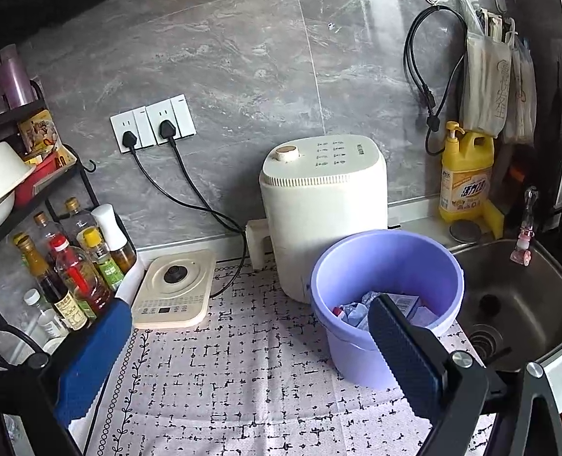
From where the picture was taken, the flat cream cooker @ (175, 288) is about sixty-one centimetres away.
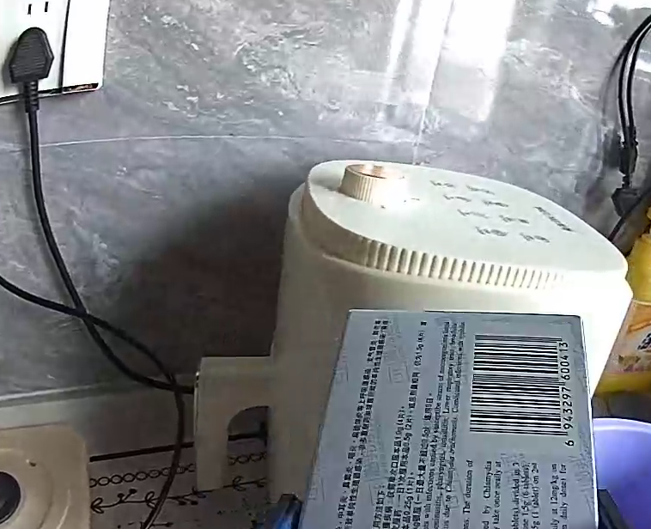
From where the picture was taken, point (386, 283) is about twenty-three centimetres away.
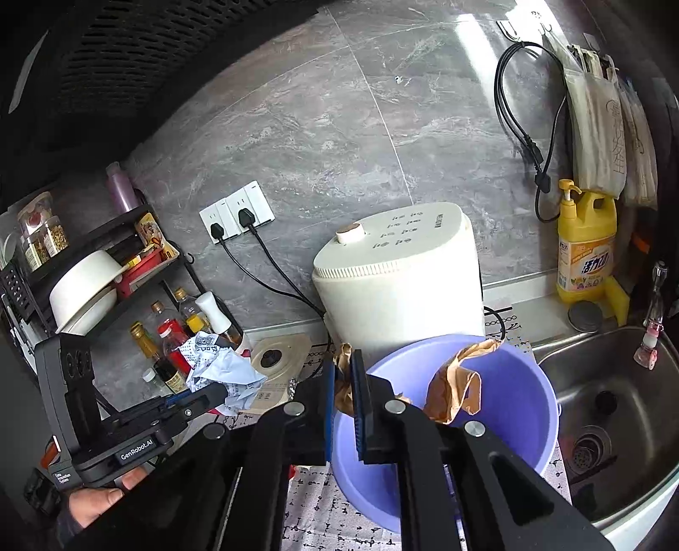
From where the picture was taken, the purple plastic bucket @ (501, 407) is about twenty-three centimetres away.
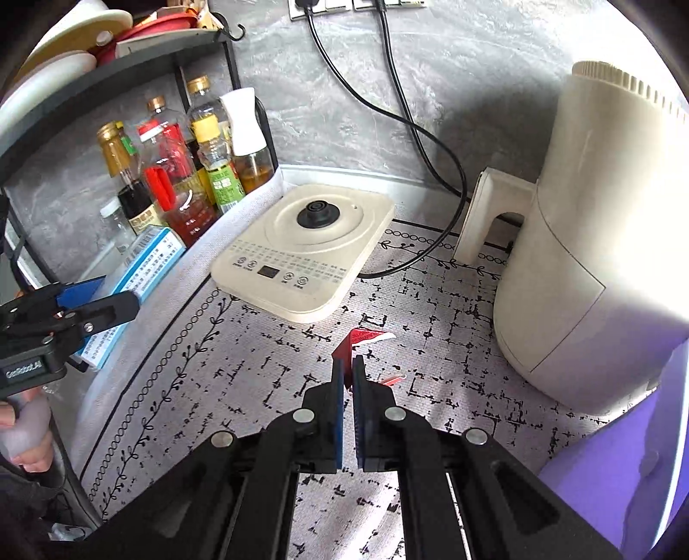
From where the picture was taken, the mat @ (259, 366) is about twenty-four centimetres away.
